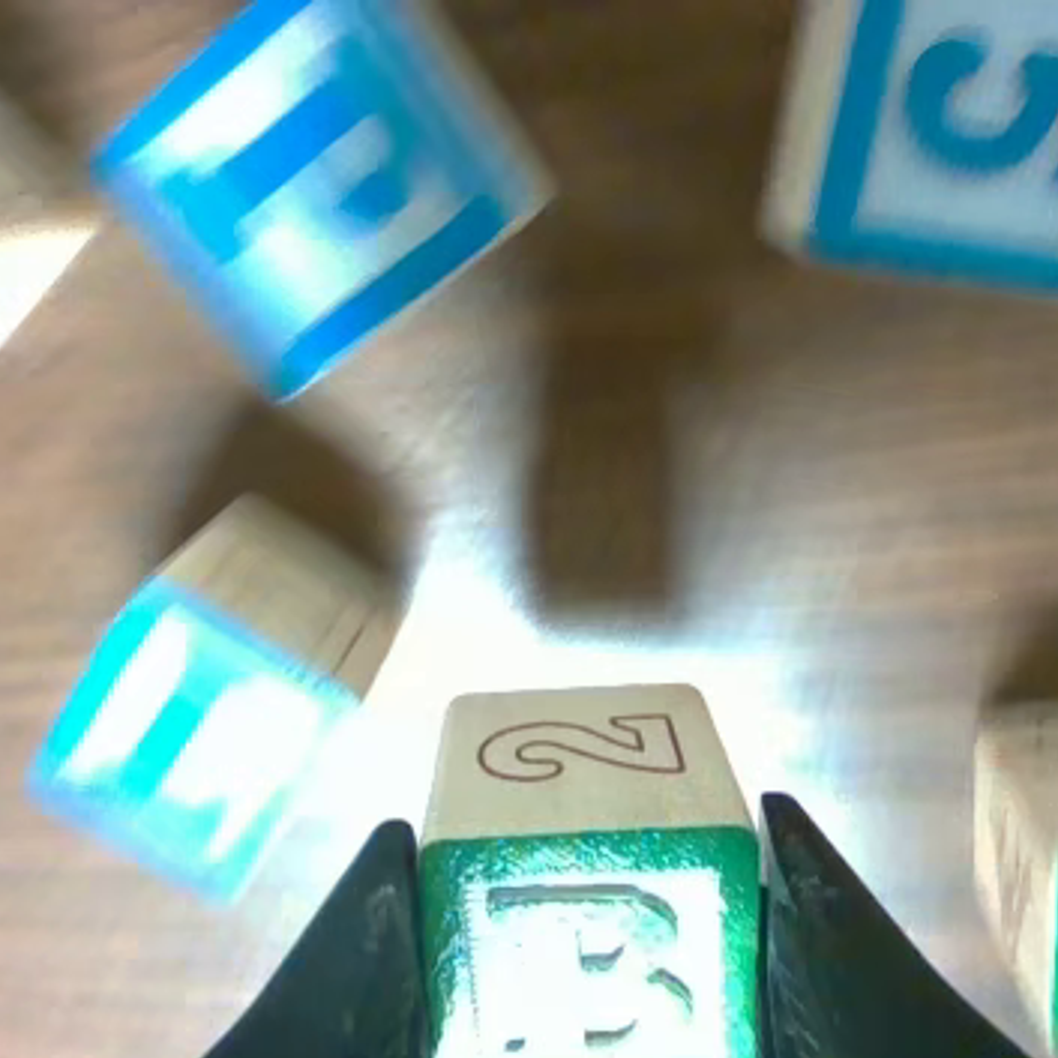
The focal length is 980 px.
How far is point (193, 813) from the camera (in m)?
0.12
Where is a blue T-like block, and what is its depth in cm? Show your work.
Location: (199, 714)
Endpoints: (83, 677), (285, 801)
Apparent size = sqrt((285 - 83)**2 + (801 - 677)**2) = 237 px
Actual size ~ 2.8 cm
Depth = focal length * actual size / apparent size = 980 * 2.8 / 237 = 11.6 cm
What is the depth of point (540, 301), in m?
0.12
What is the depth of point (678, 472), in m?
0.13
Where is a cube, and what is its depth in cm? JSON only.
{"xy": [591, 864], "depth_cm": 8.4}
